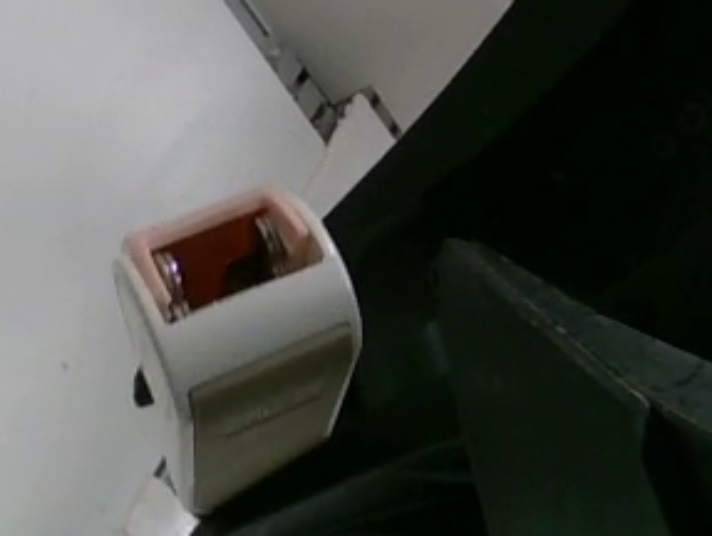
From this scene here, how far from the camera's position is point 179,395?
0.398 ft

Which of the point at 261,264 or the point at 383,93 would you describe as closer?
the point at 261,264

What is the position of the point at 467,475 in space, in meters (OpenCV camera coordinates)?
(0.019, 0.036, 0.181)

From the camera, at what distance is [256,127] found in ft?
2.154

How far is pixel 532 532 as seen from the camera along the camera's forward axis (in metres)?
0.115

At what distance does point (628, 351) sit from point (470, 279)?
0.118ft

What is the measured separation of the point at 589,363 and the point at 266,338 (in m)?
0.042

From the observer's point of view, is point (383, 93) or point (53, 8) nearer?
point (53, 8)

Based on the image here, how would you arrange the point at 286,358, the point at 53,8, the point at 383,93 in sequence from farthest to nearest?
the point at 383,93 → the point at 53,8 → the point at 286,358

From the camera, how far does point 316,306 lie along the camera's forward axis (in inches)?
4.98

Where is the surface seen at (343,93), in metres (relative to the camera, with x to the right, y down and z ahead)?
(-0.011, -0.142, 0.787)

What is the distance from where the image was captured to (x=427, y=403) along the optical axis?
16.6cm

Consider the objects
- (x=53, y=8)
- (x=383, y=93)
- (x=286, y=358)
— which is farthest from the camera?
(x=383, y=93)

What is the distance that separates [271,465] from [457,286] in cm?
4.5

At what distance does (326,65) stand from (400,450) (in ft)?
2.110

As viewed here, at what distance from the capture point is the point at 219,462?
14.5cm

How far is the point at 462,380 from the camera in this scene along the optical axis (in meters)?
0.142

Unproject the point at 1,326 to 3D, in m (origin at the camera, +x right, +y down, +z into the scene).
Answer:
(-0.164, 0.028, 0.438)

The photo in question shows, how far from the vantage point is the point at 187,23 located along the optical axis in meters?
0.628

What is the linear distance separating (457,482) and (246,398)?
0.067m

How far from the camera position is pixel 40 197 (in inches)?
18.84

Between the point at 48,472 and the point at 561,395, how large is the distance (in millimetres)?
380
